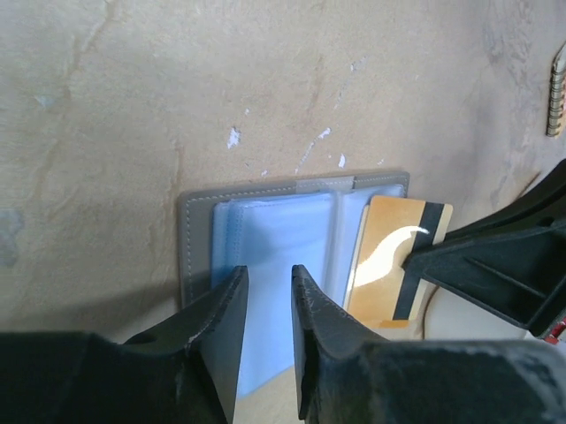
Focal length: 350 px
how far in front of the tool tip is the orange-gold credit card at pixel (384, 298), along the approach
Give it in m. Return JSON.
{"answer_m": 0.03}
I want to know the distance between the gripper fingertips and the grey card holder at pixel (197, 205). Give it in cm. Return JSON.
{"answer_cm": 4}
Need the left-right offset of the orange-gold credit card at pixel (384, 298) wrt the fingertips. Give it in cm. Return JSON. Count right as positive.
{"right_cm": 7}
